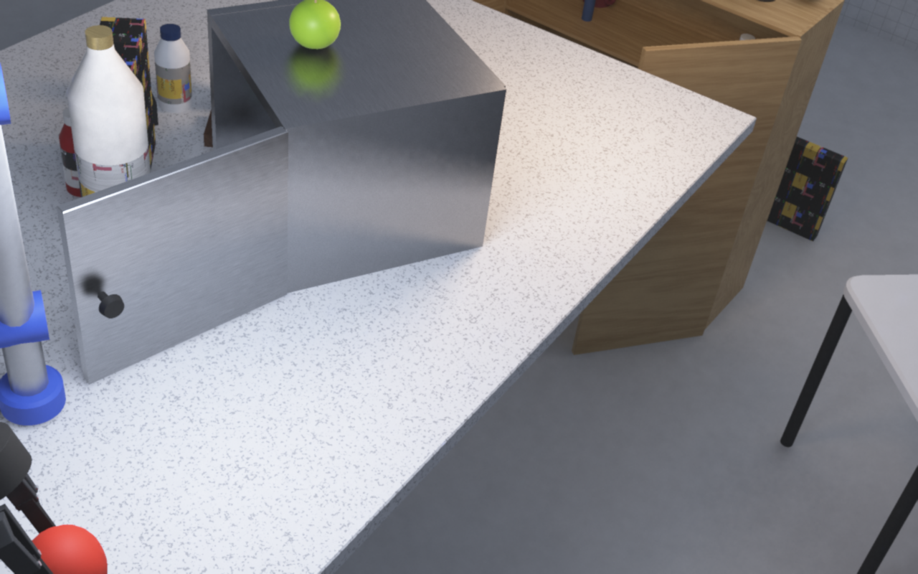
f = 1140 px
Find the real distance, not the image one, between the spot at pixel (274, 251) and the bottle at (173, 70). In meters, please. I'd say 0.46 meters.
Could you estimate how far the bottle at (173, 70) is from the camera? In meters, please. About 1.71 meters.
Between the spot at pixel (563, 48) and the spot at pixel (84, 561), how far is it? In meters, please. About 1.35 meters, straight-line.
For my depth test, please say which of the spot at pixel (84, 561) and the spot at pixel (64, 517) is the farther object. The spot at pixel (64, 517).
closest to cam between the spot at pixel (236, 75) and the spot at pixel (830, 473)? I'd say the spot at pixel (236, 75).
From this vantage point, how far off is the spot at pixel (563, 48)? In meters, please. The camera is 2.04 meters from the spot at pixel (563, 48).
